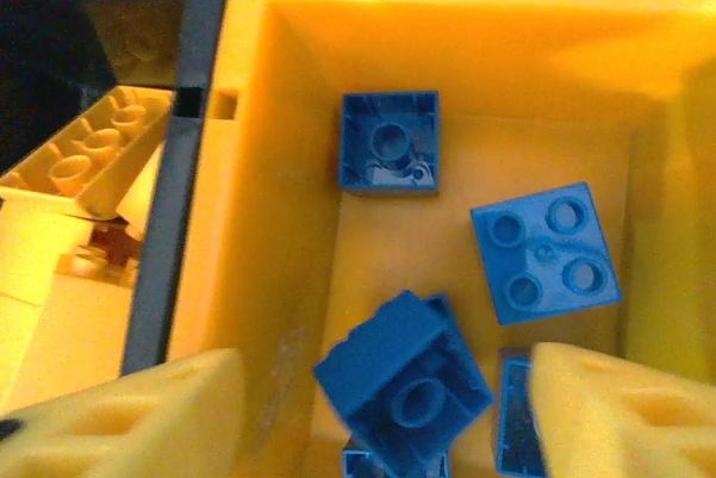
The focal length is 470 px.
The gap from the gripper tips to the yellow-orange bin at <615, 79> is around nine centimetres.
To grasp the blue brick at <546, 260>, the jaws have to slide right.
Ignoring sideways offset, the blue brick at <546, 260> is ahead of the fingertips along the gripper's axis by three centimetres.
